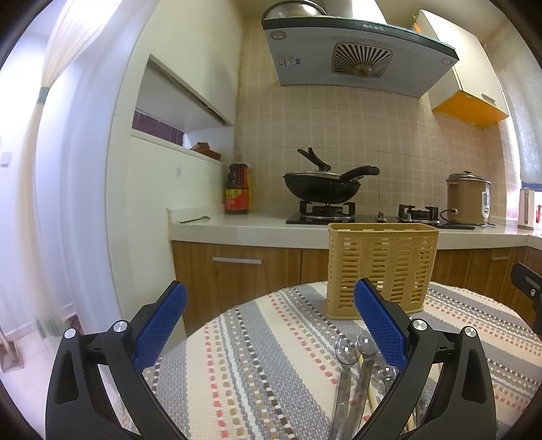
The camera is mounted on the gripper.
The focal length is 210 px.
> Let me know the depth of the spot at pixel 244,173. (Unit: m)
0.961 meters
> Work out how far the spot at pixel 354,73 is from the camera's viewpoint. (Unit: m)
0.783 meters
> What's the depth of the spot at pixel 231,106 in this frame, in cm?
101.0 centimeters
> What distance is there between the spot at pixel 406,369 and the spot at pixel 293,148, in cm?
112.3 centimeters
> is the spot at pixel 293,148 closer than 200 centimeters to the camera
yes
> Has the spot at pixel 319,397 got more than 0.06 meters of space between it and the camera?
yes
